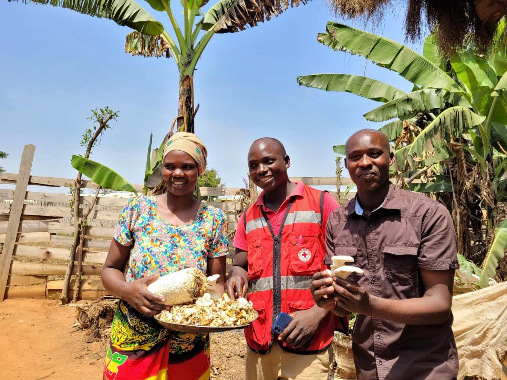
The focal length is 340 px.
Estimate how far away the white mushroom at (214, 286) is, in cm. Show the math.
Opposite edges: (213, 275), (217, 299)
Actual size ≈ 14.2 cm
Apparent size = √((217 - 213)² + (299 - 275)²) = 24 px
Depth = focal length · actual size / apparent size = 340 · 14.2 / 24 = 201.2 cm
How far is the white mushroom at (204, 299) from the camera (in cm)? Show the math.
Opposite edges: (196, 304), (210, 294)
Actual size ≈ 9.5 cm
Apparent size = √((210 - 196)² + (304 - 294)²) = 17 px
Depth = focal length · actual size / apparent size = 340 · 9.5 / 17 = 190.0 cm
